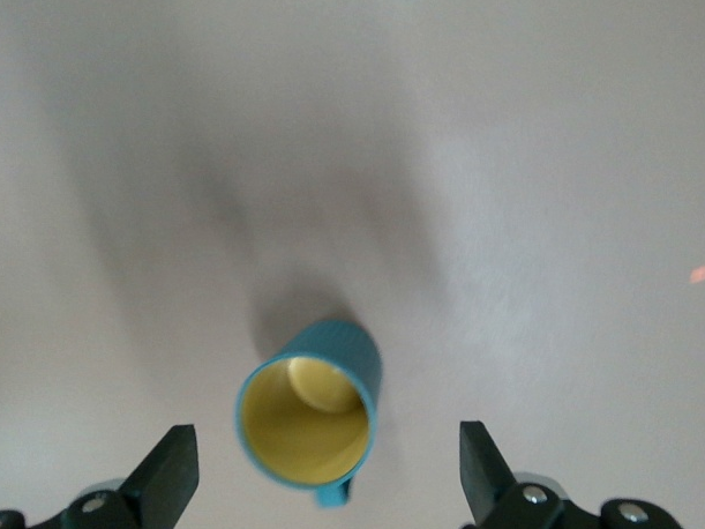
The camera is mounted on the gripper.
- The spot at pixel <485, 414>: more than 0.1 m from the lens or not? Answer yes or no.
- yes
- how far between the cup at <314, 418> and the spot at pixel <545, 209>
Use meters.
- 0.220 m
- How far back from the lens is the cup at <314, 418> in meters?
- 0.320 m
- what depth is the spot at pixel <545, 209> at
Use meters.
- 0.308 m
- Length of the straight line joining the spot at pixel <30, 248> and the spot at pixel <39, 441> in meters?
- 0.170 m
- the spot at pixel <548, 191> further from lens than the spot at pixel <39, 441>
Answer yes or no.
- no
- Tell me the distance from the viewpoint to the spot at pixel <30, 248>. Use meters.
- 0.373 m
- the depth at the spot at pixel <171, 179> in meters?
- 0.348 m
